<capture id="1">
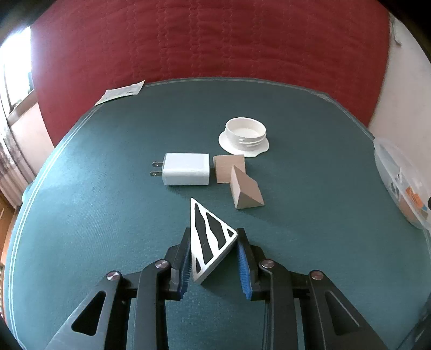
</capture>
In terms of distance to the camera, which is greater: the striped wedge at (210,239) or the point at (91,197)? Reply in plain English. The point at (91,197), I'd say.
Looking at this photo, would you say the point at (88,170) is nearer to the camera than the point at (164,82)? yes
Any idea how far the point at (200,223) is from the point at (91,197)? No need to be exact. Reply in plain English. Around 14 cm.
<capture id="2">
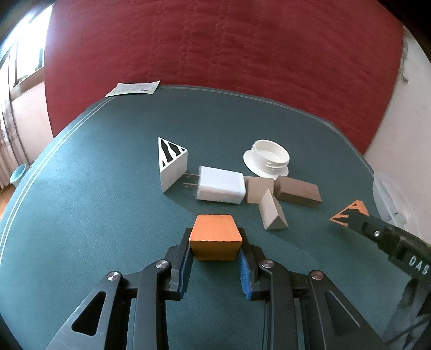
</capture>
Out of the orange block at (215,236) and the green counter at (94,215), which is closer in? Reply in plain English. The orange block is closer to the camera.
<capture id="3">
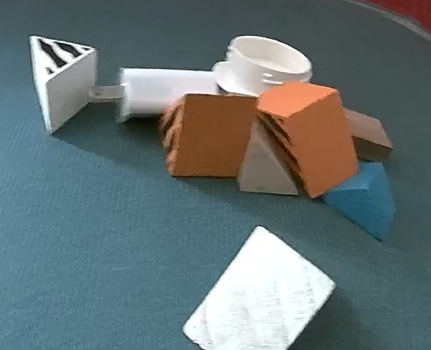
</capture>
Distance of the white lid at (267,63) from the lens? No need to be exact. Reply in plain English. I'd say 25 cm.
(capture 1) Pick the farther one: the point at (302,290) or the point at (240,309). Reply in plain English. The point at (240,309), it's more distant.
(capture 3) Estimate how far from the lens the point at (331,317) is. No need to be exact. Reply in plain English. Close to 14 cm.
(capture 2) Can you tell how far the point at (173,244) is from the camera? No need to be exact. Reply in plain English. It's about 13 cm away.
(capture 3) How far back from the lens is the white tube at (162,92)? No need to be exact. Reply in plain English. Its depth is about 18 cm.
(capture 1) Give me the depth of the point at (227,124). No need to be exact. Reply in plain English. That's 20 cm.
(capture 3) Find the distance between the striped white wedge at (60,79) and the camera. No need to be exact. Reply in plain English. Looks like 17 cm.
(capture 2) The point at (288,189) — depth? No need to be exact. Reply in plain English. The depth is 17 cm.
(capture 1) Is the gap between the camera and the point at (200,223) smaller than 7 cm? no
